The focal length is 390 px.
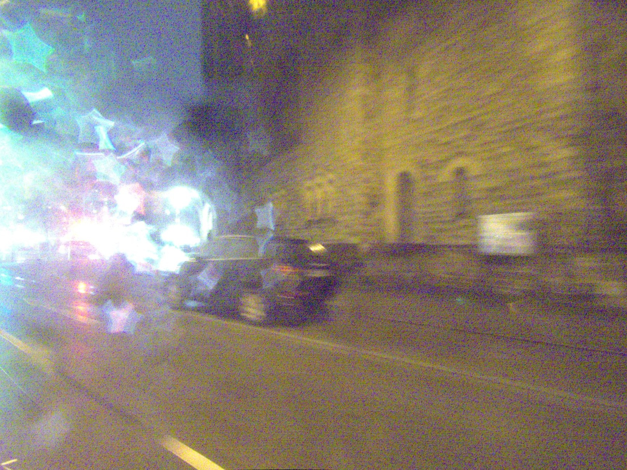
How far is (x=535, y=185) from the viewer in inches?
369

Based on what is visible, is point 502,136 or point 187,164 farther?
point 187,164

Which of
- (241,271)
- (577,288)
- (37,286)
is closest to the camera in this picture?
(241,271)

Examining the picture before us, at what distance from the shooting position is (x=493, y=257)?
1031 centimetres

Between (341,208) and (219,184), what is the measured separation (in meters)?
15.3

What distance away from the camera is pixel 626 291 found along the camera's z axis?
7.78m

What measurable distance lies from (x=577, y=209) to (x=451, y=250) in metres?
3.45

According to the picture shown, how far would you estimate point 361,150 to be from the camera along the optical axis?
560 inches

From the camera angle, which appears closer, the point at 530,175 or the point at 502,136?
the point at 530,175

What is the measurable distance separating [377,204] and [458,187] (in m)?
3.25

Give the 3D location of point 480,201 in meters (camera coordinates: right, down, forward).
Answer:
(4.45, -0.87, 10.80)

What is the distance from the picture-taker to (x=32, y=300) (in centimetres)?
999

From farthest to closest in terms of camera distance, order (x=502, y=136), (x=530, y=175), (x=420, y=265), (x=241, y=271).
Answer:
1. (x=420, y=265)
2. (x=502, y=136)
3. (x=530, y=175)
4. (x=241, y=271)

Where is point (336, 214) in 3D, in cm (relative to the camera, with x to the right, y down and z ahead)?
(88, -77, 1557)

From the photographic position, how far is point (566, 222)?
8.85m

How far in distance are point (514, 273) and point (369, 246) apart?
5.32 metres

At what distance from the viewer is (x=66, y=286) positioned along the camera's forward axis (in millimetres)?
13461

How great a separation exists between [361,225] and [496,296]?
547 cm

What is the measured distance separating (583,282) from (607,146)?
3144mm

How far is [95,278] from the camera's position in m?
16.7

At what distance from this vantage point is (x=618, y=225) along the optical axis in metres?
9.34

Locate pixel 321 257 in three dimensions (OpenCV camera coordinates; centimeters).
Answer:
(13, 38, 698)

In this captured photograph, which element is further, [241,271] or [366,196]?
[366,196]
